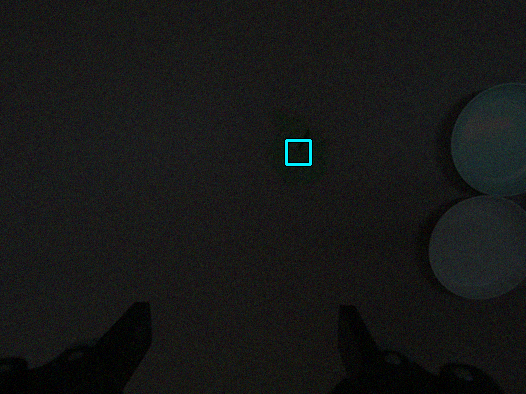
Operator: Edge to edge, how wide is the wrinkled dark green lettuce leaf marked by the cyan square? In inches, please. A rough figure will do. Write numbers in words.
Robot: four inches
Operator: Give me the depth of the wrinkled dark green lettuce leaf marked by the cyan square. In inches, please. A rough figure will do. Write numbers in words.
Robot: twenty-three inches
